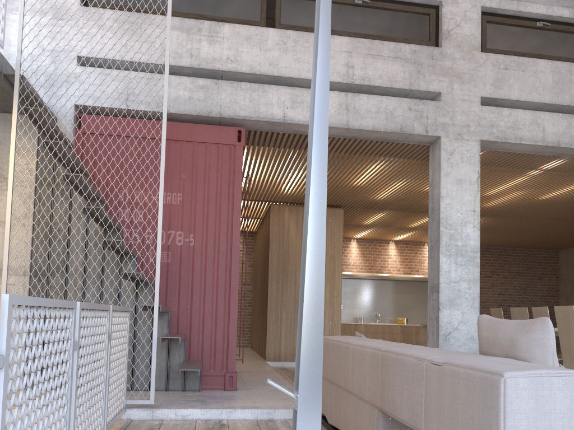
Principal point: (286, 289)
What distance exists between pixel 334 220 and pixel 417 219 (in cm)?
242

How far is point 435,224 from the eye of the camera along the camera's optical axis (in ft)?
20.2

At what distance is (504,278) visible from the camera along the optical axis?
48.2 feet

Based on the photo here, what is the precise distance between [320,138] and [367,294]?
11916mm

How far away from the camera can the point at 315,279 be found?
185 centimetres

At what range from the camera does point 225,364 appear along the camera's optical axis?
567cm

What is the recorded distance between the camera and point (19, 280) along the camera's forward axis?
527cm

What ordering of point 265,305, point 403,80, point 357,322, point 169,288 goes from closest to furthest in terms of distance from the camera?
point 169,288, point 403,80, point 265,305, point 357,322

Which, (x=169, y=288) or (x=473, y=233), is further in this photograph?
(x=473, y=233)

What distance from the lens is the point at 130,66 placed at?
18.7 feet

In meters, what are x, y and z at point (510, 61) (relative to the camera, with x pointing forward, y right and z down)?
(6.29, 2.86, -2.91)

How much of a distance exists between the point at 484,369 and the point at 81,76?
544 cm

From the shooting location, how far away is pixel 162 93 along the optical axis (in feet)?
18.4

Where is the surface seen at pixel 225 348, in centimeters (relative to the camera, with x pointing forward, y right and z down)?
(568, -72, 69)

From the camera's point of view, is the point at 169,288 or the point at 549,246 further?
the point at 549,246

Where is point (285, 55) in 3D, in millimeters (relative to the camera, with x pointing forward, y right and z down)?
(5848, -23, -2785)

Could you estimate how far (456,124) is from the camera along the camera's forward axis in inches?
241

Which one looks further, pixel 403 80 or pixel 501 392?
pixel 403 80

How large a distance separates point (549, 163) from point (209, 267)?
16.5 ft

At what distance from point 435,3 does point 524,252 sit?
10396 mm

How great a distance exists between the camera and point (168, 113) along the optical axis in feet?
18.5

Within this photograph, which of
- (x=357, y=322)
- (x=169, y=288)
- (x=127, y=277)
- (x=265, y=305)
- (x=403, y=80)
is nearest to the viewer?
(x=127, y=277)

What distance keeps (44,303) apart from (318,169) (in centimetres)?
133
